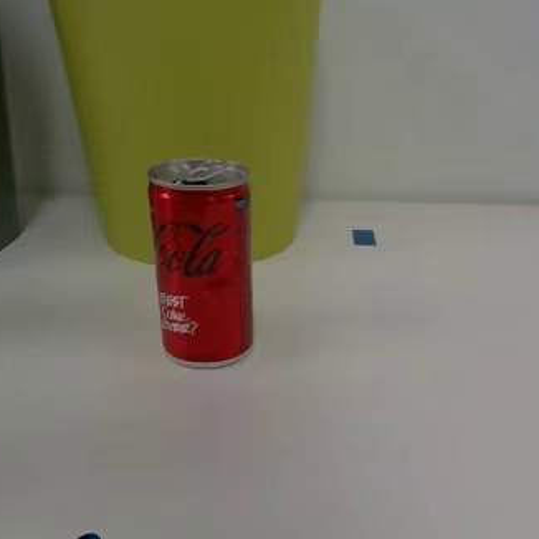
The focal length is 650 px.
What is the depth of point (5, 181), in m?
0.493
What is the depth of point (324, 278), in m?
0.483
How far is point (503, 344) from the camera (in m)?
0.412
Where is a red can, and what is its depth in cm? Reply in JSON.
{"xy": [202, 263], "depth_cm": 32.8}
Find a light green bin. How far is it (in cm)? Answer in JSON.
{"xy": [179, 68], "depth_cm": 40.5}
